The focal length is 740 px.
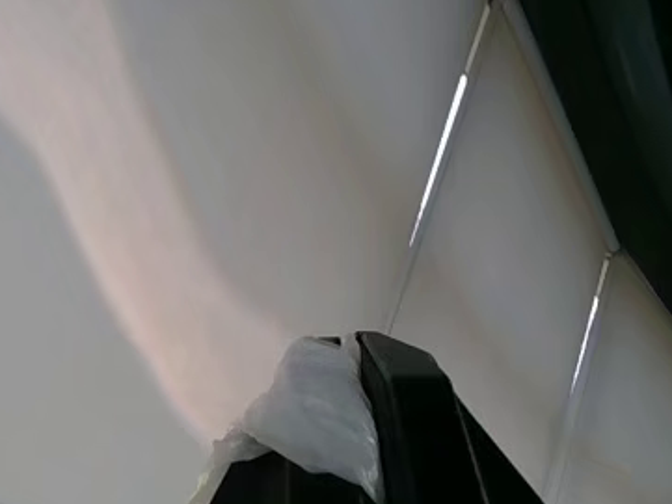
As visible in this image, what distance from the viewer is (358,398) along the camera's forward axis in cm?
7.8

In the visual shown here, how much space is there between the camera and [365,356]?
0.278ft

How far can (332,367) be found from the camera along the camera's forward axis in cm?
8.4

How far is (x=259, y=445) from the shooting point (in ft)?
0.247

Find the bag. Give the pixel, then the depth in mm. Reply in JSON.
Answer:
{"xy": [311, 410], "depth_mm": 76}

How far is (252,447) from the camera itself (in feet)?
0.248

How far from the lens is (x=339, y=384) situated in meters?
0.080
